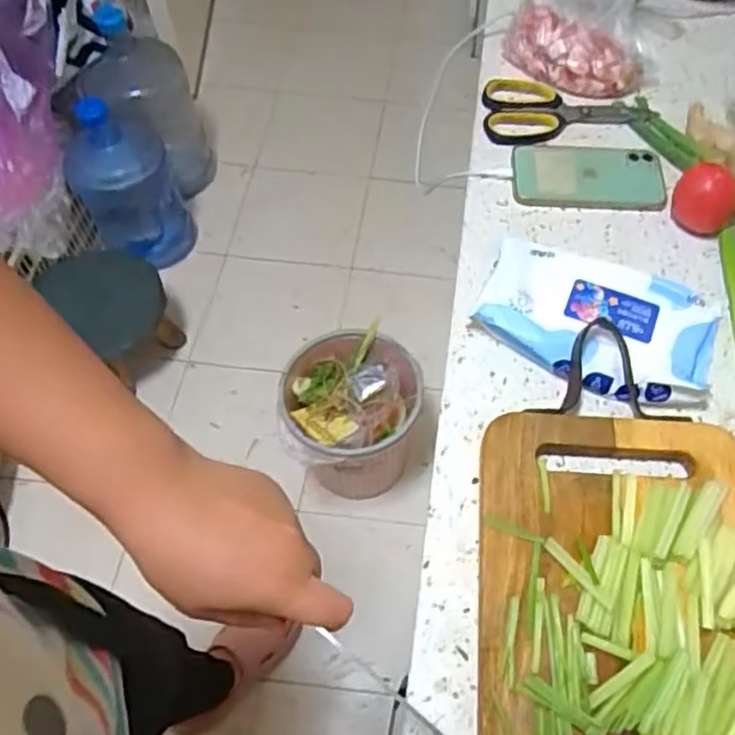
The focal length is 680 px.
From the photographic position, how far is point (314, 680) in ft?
3.834

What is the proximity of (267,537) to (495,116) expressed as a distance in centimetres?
53.0

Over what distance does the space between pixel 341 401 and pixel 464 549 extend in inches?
26.40

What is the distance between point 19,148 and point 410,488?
0.969 m

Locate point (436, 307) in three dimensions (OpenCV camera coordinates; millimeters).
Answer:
(155, -130, 1476)

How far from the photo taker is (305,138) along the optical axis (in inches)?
70.88

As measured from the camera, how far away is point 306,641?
118.5cm

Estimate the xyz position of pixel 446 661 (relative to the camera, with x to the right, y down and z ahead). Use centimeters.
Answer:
(5.4, 19.7, 44.5)

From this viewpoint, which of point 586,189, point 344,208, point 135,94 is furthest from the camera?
point 344,208

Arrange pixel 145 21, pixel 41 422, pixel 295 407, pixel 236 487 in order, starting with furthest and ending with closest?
pixel 145 21 > pixel 295 407 > pixel 236 487 > pixel 41 422

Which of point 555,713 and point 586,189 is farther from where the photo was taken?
point 586,189

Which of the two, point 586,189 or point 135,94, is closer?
point 586,189

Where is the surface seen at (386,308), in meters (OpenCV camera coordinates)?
(0.047, -0.130, 1.503)

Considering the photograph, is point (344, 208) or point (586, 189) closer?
point (586, 189)

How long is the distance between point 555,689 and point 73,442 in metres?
0.315

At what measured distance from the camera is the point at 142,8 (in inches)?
73.62

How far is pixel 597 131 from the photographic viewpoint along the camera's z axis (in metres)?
0.706

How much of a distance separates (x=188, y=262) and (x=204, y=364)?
25.9cm

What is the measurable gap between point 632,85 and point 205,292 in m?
1.100

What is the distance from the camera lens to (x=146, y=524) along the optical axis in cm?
33.6

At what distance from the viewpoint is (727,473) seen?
18.71 inches

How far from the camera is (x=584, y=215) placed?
64.2cm

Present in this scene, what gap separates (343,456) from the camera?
1.089 meters
